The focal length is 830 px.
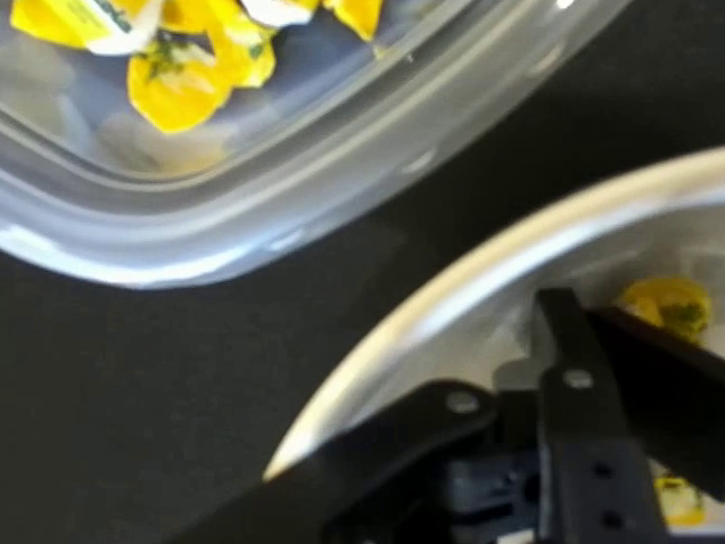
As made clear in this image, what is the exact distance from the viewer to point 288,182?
4.86 inches

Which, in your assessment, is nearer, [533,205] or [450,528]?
[450,528]

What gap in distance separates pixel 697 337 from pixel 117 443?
0.442ft

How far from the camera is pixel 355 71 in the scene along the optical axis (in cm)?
15.7

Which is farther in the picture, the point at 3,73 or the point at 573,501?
the point at 3,73

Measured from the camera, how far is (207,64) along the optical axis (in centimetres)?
17.0

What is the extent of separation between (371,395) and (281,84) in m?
0.068

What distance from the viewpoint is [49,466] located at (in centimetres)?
20.6

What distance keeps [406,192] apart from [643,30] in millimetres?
59

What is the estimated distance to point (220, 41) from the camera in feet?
0.552

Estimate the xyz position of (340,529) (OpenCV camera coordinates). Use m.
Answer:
(-0.002, 0.030, 0.097)

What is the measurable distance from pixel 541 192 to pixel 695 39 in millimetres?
44

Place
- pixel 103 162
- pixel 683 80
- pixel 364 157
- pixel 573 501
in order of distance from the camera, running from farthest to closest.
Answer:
pixel 683 80 > pixel 103 162 > pixel 364 157 > pixel 573 501

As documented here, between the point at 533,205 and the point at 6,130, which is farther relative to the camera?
the point at 533,205

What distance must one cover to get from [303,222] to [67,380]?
0.324ft

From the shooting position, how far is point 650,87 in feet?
0.553

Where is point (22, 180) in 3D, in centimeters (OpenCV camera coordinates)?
(-5.1, -1.4, 13.1)

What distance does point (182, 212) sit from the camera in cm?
12.9

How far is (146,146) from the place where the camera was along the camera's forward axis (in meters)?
0.155

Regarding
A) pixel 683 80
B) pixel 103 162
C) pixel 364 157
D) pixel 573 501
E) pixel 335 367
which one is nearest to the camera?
pixel 573 501

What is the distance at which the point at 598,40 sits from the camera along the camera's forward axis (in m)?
0.167

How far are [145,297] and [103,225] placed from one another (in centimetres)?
6.3

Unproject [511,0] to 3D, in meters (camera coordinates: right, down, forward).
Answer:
(0.021, -0.038, 0.115)
